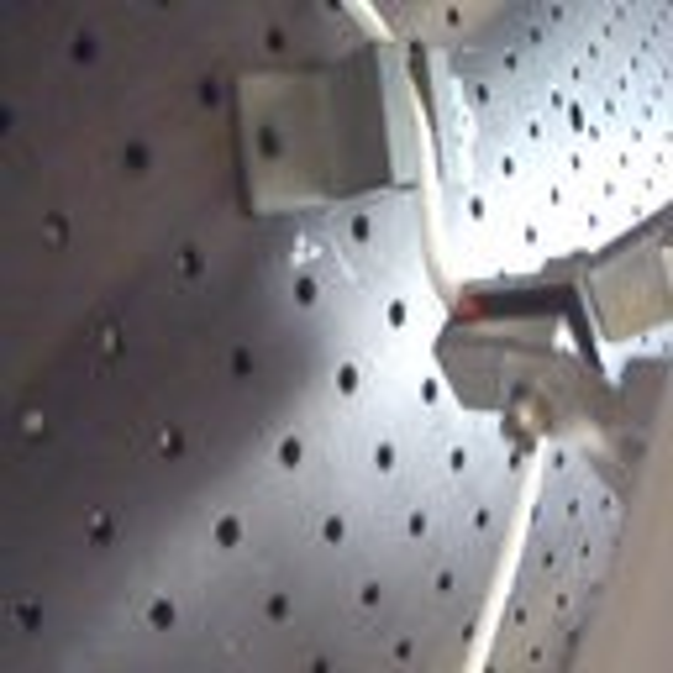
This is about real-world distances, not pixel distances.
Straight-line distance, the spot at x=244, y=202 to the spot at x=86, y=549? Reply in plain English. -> The spot at x=244, y=202 and the spot at x=86, y=549 sit about 7.9 cm from each other.
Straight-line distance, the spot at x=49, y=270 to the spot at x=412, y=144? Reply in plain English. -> The spot at x=49, y=270 and the spot at x=412, y=144 sit about 9.4 cm from each other.
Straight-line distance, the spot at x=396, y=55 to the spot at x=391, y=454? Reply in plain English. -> The spot at x=396, y=55 and the spot at x=391, y=454 sit about 9.5 cm from each other.
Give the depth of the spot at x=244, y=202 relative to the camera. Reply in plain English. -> The distance from the camera to the spot at x=244, y=202 is 14.5 cm.
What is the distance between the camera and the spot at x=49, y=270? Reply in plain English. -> In this image, the depth of the spot at x=49, y=270 is roughly 11.7 cm.
